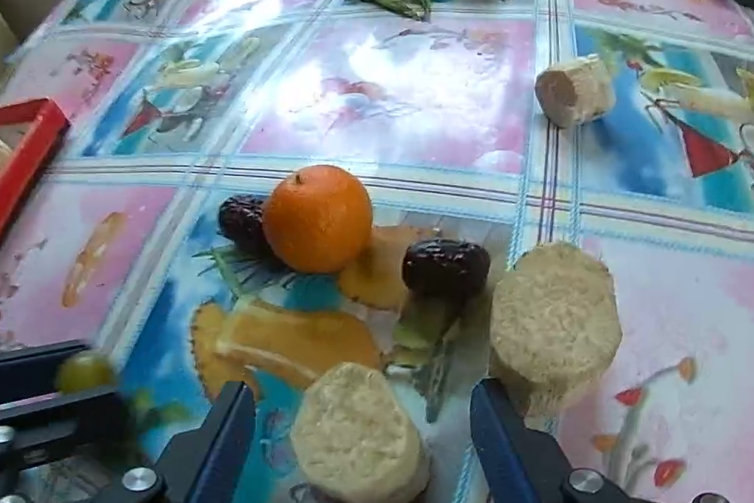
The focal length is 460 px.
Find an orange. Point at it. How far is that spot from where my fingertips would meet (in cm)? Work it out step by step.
Where the fingertips would meet: pixel (364, 402), depth ≈ 12.9 cm
Orange: pixel (317, 218), depth ≈ 13.9 cm
Forward = object depth - fingertip depth = 13.9 - 12.9 = 1.0 cm
Right of the fingertips ≈ -1.4 cm
Down from the fingertips ≈ -5.3 cm
Distance = √(forward² + right² + down²) = √(1.0² + (-1.4)² + (-5.3)²) = 5.6 cm
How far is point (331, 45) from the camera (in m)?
0.240
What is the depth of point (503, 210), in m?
0.156
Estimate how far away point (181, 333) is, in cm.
16.0
